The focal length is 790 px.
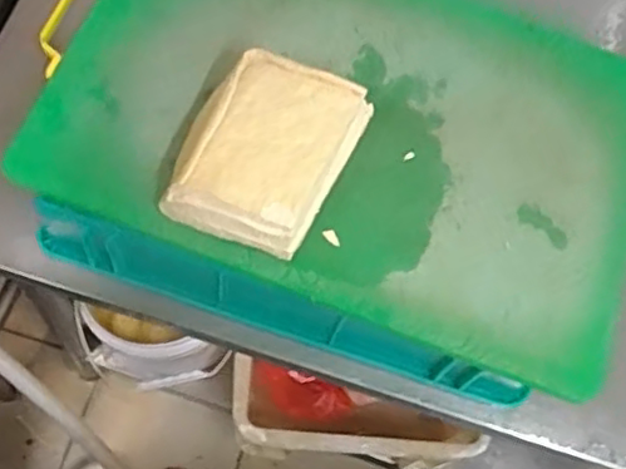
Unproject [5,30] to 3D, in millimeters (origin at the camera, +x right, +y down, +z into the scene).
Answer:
(-341, -226, 861)

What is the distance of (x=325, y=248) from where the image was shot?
685 mm

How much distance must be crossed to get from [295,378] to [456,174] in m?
0.61

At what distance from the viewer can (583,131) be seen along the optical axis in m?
0.75

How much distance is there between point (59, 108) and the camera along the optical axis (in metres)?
0.71

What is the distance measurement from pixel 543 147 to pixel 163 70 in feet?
1.20

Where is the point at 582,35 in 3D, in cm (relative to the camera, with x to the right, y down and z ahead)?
(27.1, -20.0, 79.7)

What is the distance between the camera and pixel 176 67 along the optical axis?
0.73 m

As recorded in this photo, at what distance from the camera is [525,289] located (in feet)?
2.26

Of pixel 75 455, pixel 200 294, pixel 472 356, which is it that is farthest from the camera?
pixel 75 455

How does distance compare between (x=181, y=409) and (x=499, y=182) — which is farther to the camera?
(x=181, y=409)

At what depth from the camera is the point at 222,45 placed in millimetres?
743

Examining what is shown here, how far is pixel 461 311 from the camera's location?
2.217ft

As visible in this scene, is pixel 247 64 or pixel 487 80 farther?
pixel 487 80

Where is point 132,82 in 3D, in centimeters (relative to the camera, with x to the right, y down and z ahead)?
(-16.9, -14.2, 72.9)

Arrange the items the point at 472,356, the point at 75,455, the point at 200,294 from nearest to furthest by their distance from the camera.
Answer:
the point at 472,356 < the point at 200,294 < the point at 75,455

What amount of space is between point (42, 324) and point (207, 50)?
933 mm

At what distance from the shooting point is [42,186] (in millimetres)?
678

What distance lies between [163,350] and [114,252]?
0.46m

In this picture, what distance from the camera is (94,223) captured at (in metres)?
0.69

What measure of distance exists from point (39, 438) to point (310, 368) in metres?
0.88

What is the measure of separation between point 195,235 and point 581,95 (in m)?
0.39

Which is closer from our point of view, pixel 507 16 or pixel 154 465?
pixel 507 16
